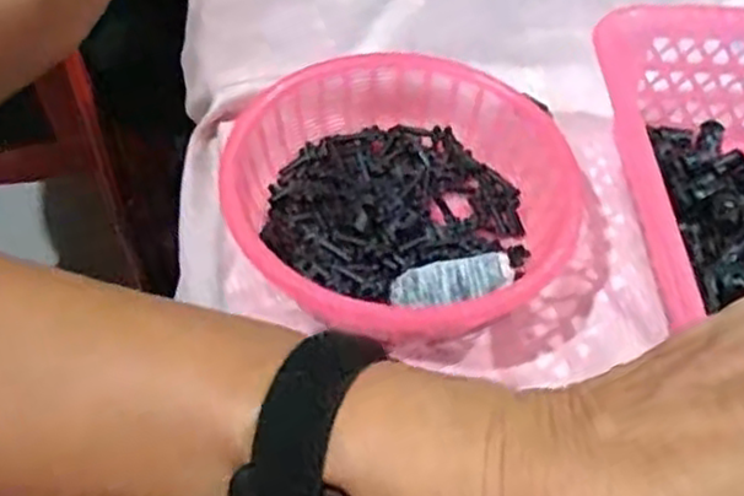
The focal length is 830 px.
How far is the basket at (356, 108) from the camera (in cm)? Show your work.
Opposite edges: (219, 197), (584, 197)
Real size ≈ 18.8 cm
Size in pixels = 584 − 219 = 365 px
Depth = focal length × real size / size in pixels = 830 × 18.8 / 365 = 42.8 cm
